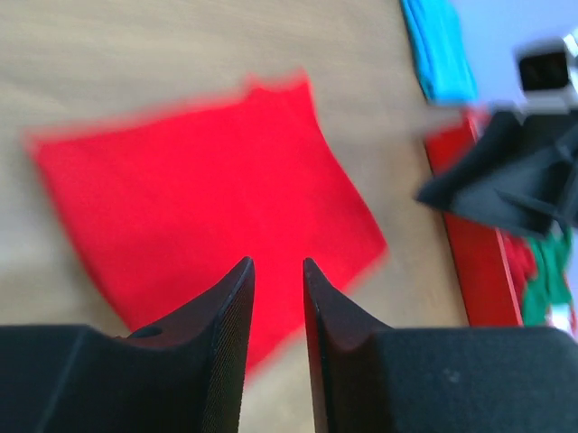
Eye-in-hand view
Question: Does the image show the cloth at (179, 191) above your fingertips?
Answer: Yes

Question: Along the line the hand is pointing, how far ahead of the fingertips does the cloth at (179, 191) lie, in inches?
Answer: About 4.1 in

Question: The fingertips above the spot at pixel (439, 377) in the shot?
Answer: Yes

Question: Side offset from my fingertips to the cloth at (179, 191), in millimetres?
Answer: Left 77 mm

